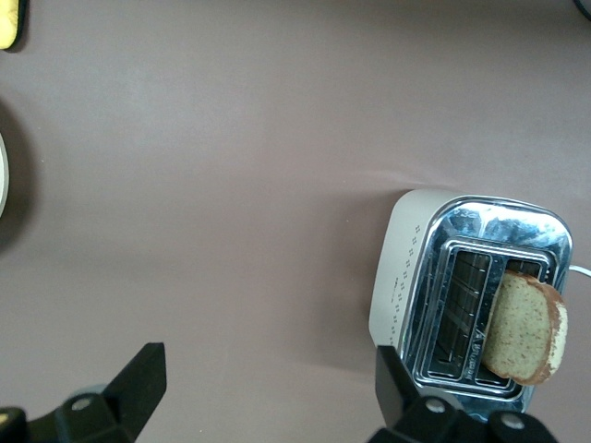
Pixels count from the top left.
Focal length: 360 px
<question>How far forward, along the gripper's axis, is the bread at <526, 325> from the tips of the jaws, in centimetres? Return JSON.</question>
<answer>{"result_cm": 17}</answer>
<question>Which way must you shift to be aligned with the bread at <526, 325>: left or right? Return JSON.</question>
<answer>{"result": "right"}</answer>
